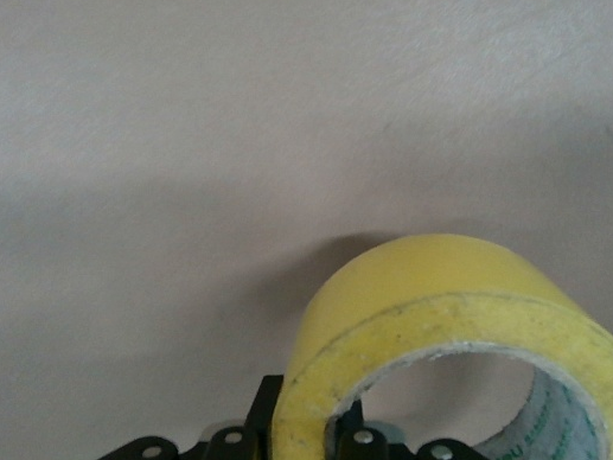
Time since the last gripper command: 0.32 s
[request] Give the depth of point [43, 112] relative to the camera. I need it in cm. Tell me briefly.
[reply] Point [43, 112] sits 18.3 cm from the camera.
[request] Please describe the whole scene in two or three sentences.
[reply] A yellow roll of tape is at the lower right, with black gripper parts holding its rim at the bottom edge of the photo. Behind it is a plain, pale greyish surface with soft shadows. Some green lettering can be seen on the inside of the roll.
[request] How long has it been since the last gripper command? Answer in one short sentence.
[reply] It has been 0.32 s since the last gripper command.
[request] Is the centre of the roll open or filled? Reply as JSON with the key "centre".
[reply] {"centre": "open"}
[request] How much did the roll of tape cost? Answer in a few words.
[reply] Can't tell from the photo.
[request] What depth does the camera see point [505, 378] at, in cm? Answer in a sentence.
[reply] The estimated depth of point [505, 378] from the camera is 20.2 cm.
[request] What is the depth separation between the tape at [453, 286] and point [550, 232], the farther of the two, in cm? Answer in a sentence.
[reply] The distance from the camera to point [550, 232] exceeds that to the tape at [453, 286] by 8.5 cm.
